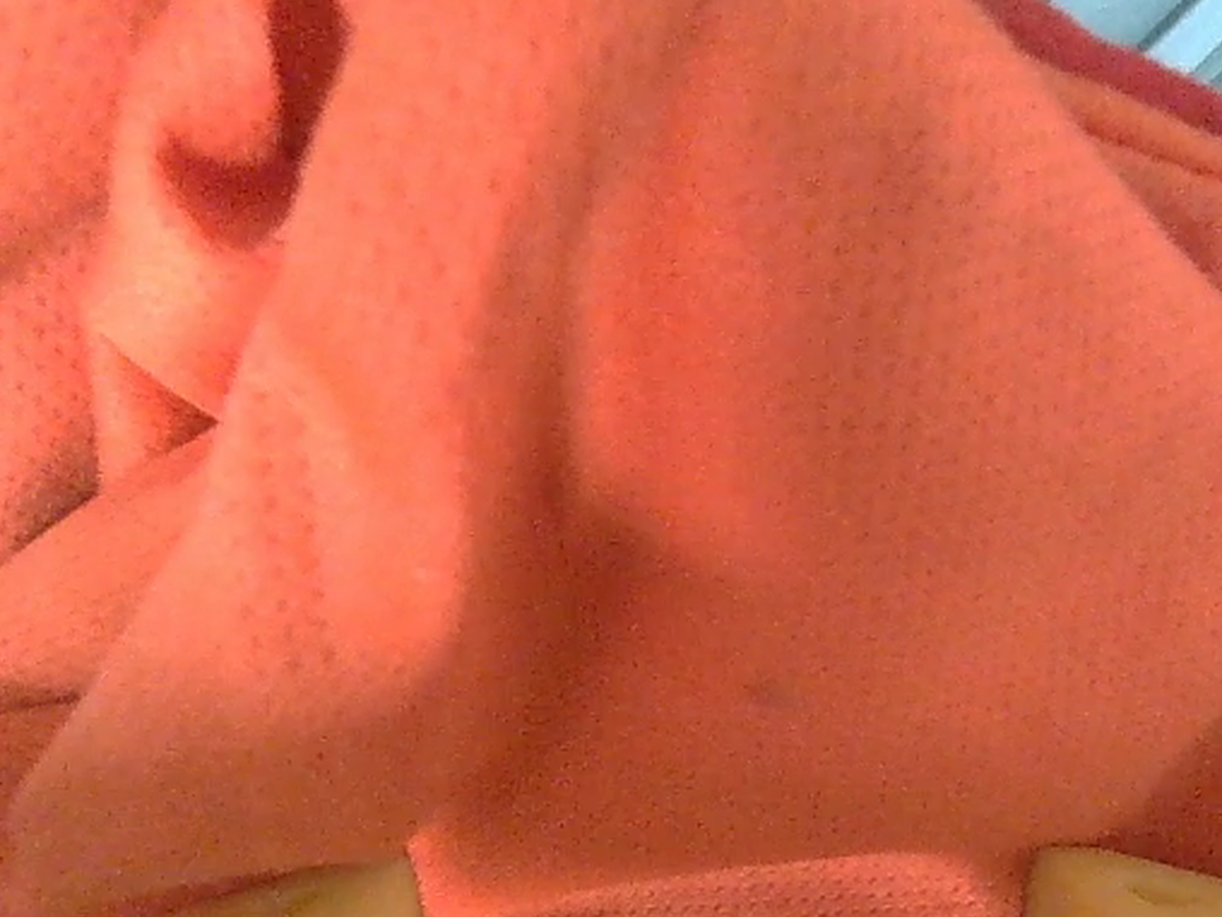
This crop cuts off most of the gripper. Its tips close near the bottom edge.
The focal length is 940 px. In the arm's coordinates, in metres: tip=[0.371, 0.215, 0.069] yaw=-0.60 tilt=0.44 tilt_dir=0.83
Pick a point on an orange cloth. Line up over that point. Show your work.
Orange cloth: at (852, 574)
Spot straight below the gripper: (731, 893)
Offset right in the picture ≈ 0.010 m
Offset up in the picture ≈ 0.033 m
Picture right, in the arm's axes = (cos(yaw), sin(yaw)) = (cos(-0.60), sin(-0.60)) = (0.825, -0.565)
Picture up, in the arm's axes = (-sin(yaw), cos(yaw)) = (0.565, 0.825)
Move = offset right * picture right + offset up * picture up = 0.010 * (0.825, -0.565) + 0.033 * (0.565, 0.825) = (0.027, 0.022) m
Goal = tip + move = (0.371, 0.215) + (0.027, 0.022) = (0.398, 0.237) m
Distance to move = sqrt(0.027^2 + 0.022^2) = 0.035 m
Lined up to begin with (within 0.02 m)? 0.035 >= 0.02, so no
